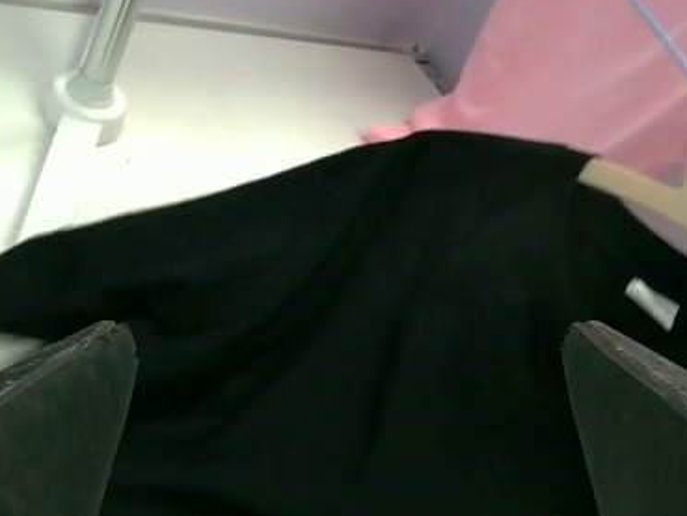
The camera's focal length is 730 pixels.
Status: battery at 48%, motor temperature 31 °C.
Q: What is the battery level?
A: The battery is at 48%.
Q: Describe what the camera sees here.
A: A black garment fills most of the view, with a beige hanger and a small white tag visible near its collar on the right. Behind it are a pink cloth, a white surface and a pale metal rod in a white fitting. Two dark gripper fingers show at the lower left and lower right edges.
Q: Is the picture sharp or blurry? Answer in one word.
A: Blurry
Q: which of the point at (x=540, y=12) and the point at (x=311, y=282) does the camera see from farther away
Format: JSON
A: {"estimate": "point at (x=540, y=12)"}
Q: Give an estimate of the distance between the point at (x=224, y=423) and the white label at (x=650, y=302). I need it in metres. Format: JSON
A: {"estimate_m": 0.240}
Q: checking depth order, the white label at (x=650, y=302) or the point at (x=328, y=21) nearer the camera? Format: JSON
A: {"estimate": "white label at (x=650, y=302)"}
